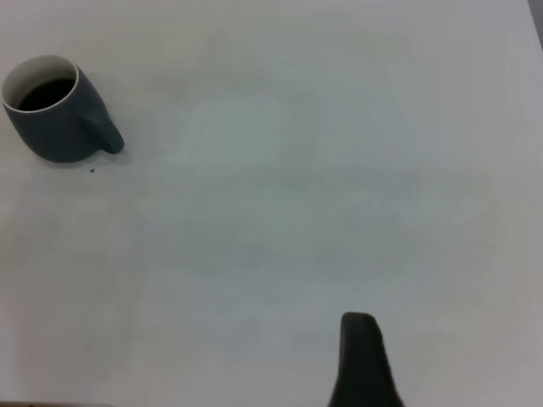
Question: Which side of the image centre has room free of the cup, right or left? Answer in JSON.
Answer: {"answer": "right"}

Question: If the cup and the handle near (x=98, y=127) were each packed in a box cut exactly to size, which box would the handle go into, the smaller box or the bigger box? Answer in JSON.
Answer: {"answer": "the smaller box"}

Question: Suppose you set the handle and the cup one over the other. Which one could be fully concealed beneath the other, the handle or the cup? Answer in JSON.
Answer: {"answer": "the handle"}

Question: Suppose the left side of the image were blacked out. Would the handle be hidden? Answer in JSON.
Answer: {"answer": "yes"}

